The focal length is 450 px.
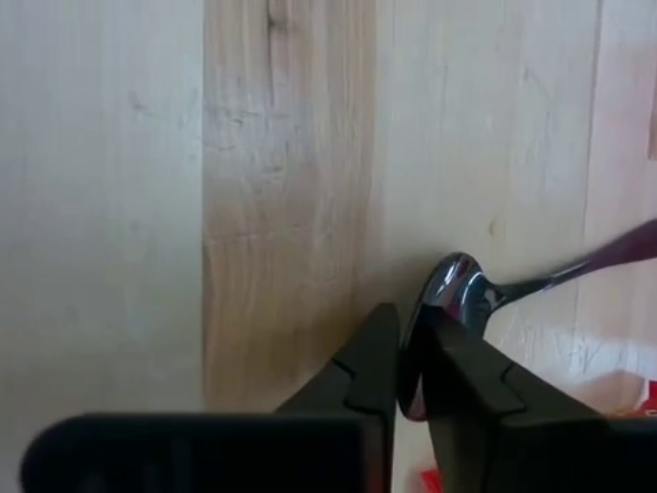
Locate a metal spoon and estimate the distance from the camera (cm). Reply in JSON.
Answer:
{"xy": [533, 285], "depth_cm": 13.5}

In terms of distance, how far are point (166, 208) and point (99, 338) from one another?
2.5 cm

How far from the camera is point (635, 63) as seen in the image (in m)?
0.153

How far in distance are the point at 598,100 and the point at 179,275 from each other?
144 millimetres

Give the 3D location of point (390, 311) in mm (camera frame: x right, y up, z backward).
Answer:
(14, -15, -101)

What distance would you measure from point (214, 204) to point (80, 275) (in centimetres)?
2.5

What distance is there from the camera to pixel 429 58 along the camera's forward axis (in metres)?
0.107

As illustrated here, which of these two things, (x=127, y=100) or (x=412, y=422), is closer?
(x=127, y=100)

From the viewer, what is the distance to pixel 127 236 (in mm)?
80

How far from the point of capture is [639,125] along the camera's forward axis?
0.519 ft

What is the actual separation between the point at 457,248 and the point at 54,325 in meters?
0.091

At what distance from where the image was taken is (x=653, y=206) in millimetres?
170

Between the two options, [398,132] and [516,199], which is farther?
[516,199]

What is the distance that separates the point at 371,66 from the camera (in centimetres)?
10.0

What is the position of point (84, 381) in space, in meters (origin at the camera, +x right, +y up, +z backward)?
(-0.041, -0.023, -0.079)

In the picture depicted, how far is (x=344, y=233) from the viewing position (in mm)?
101

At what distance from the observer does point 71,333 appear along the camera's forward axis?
7.8cm
